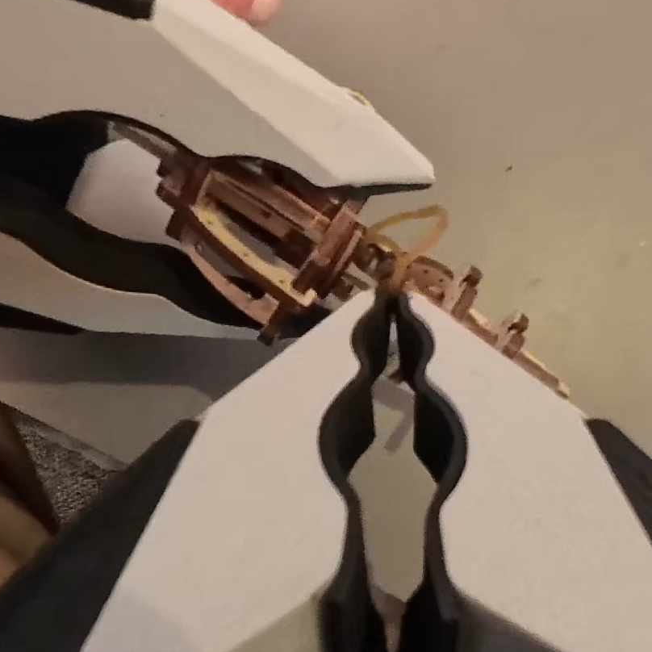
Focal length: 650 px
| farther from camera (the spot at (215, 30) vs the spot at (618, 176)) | The spot at (618, 176). |
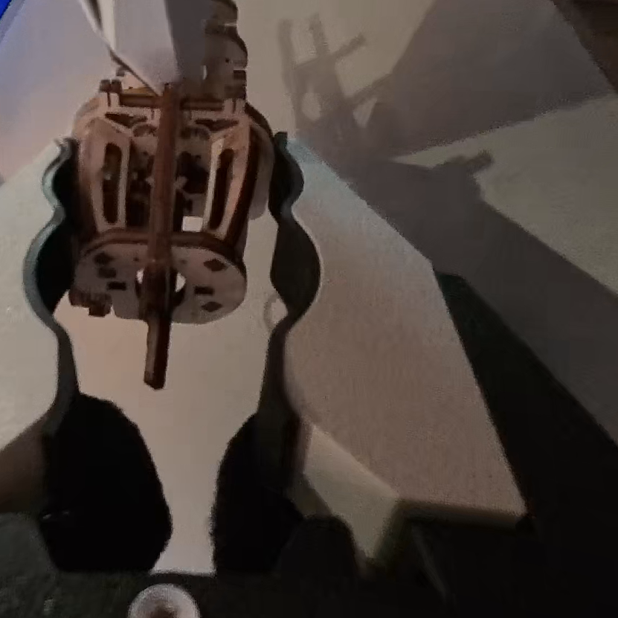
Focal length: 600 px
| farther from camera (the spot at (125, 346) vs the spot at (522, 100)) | The spot at (125, 346). |
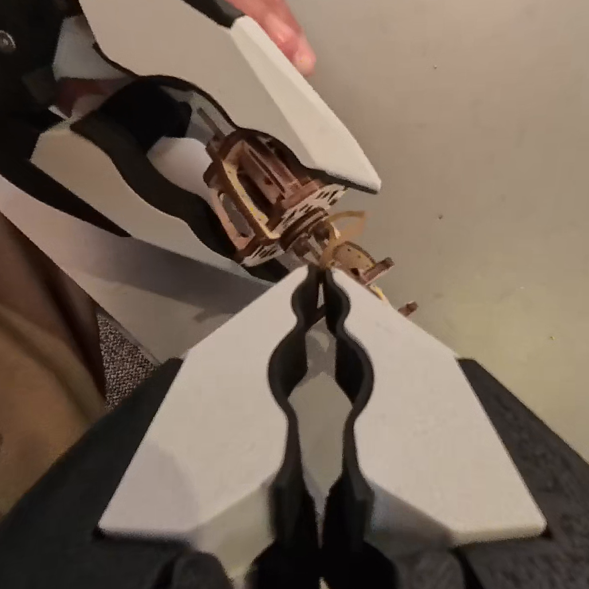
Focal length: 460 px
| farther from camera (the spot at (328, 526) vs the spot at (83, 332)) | The spot at (83, 332). |
